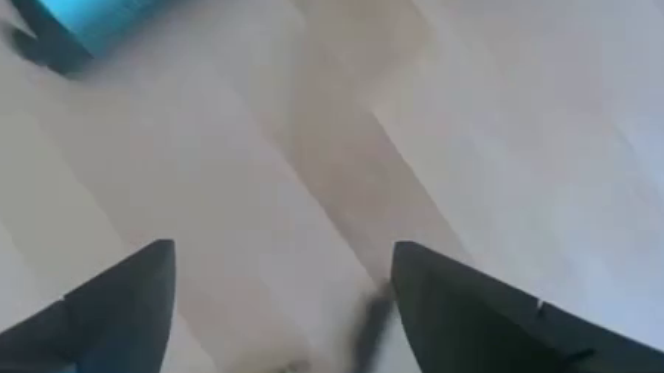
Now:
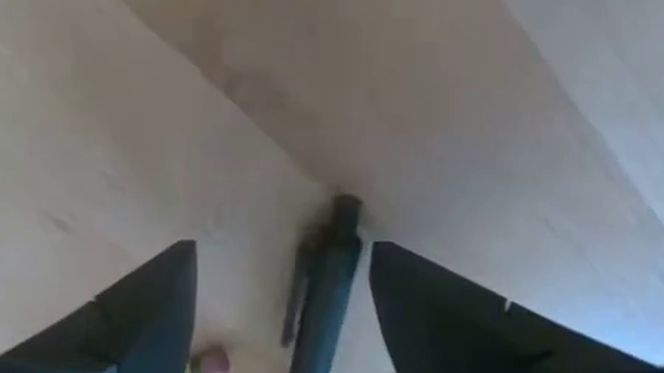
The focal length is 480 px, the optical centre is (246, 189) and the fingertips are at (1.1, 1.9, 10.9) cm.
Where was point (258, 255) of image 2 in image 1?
[339, 307]
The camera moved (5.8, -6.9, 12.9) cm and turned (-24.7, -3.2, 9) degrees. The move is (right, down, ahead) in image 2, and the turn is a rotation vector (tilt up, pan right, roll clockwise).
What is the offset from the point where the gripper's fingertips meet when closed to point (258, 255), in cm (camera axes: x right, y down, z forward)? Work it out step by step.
In image 1: (339, 307)
Lens distortion: small
Corrected for the turn = (339, 307) rotated by (24.7, 3.2, -9) degrees = (368, 79)
Shift in y = 79 - 255 = -176 px
Pixels from centre = 79 - 189 = -110 px
Depth = (focal length * move down - pixels from centre * move ahead) / shift = (480 * (-6.9) - (-110) * 12.9) / (-176) = (-3312 - (-1419)) / (-176) = -1893 / (-176) = 10.8 cm
Right of the camera = (x - centre x) * depth / focal length = (258 - 246) * 10.8 / 480 = 0.3 cm
Down from the camera = (y - centre y) * depth / focal length = (255 - 189) * 10.8 / 480 = 1.5 cm
Offset = (right, down, depth) - fingertips = (0.3, 1.5, 10.8) - (1.1, 1.9, 10.9) = (-0.8, -0.4, -0.1) cm
Is that point where the fingertips would close? yes
